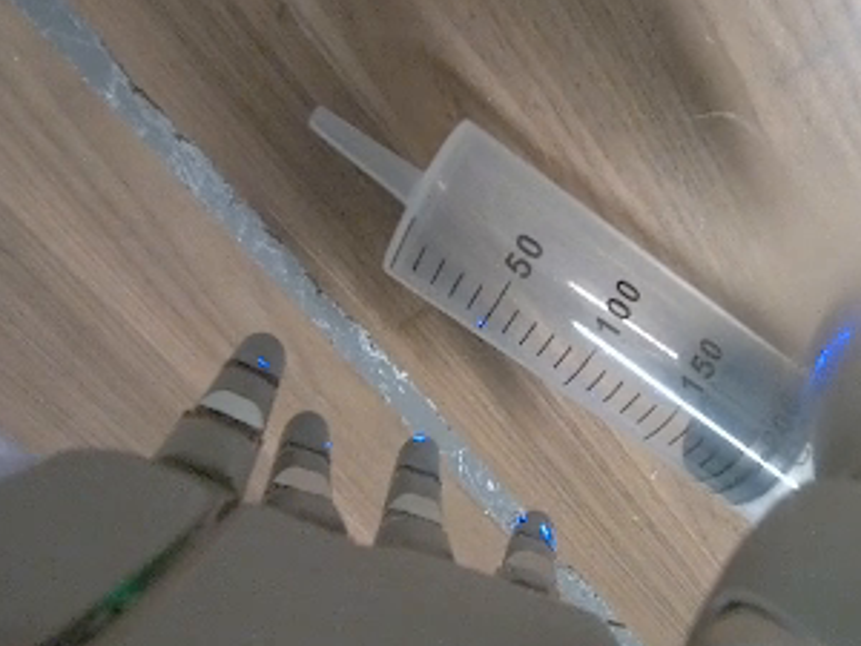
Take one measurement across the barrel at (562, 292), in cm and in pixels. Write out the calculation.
Physical span ≈ 4.4 cm
Edge pixels: (514, 357), (610, 228)
Apparent span = √((610 − 514)² + (357 − 228)²) = 161 px
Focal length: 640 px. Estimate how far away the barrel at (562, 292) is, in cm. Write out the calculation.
Distance from the camera = focal length × physical span ÷ apparent span = 640 × 4.4 ÷ 161 = 17.5 cm
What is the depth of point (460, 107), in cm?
19.7
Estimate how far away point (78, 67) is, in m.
0.219
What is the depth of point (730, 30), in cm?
16.7
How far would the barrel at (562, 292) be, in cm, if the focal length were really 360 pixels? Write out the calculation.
Distance from the camera = focal length × physical span ÷ apparent span = 360 × 4.4 ÷ 161 = 9.8 cm
